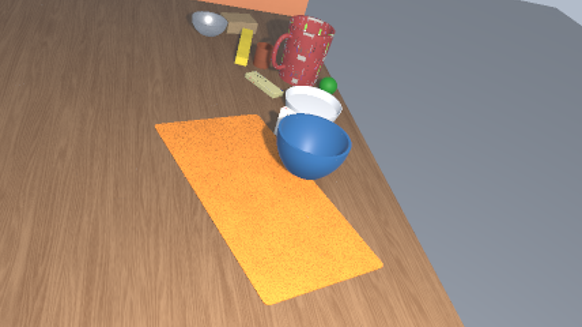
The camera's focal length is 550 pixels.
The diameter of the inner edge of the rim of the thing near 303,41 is 8.9 centimeters.
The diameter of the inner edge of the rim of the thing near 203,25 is 7.5 centimeters.
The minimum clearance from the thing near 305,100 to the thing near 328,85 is 1.4 centimeters.
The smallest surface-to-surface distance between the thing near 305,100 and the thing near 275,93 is 1.1 centimeters.
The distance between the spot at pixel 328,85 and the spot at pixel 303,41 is 10.9 centimeters.
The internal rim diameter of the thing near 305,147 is 11.9 centimeters.
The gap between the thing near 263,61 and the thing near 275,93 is 3.9 centimeters.
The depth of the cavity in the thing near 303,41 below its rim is 12.6 centimeters.
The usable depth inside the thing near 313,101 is 1.7 centimeters.
